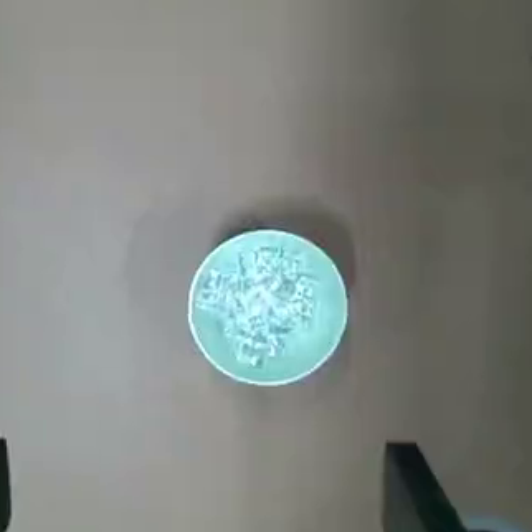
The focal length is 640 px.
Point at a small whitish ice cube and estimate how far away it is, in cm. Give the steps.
Position in the image: (261, 299)
Edge pixels: (223, 329), (303, 269)
Span in pixels = sqrt((303 - 223)^2 + (329 - 269)^2) = 100 px
Physical span: about 9.0 cm
Distance from the camera = focal length * physical span / span in pixels = 640 * 9.0 / 100 = 57.6 cm
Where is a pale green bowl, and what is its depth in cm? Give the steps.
Position in the image: (309, 346)
Edge pixels: (189, 308), (347, 308)
Span in pixels = 347 - 189 = 158 px
Physical span: about 13.7 cm
Distance from the camera = focal length * physical span / span in pixels = 640 * 13.7 / 158 = 55.5 cm
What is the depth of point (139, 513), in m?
0.62
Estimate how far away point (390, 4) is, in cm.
55.4
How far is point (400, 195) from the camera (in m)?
0.58
